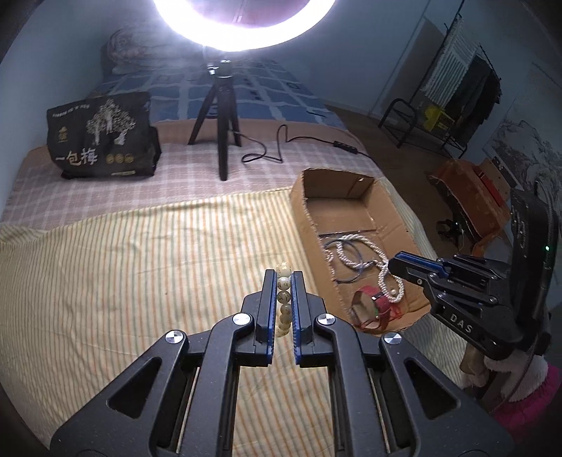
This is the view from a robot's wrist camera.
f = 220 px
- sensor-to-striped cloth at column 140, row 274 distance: 225 millimetres
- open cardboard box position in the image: column 381, row 212
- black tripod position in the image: column 223, row 115
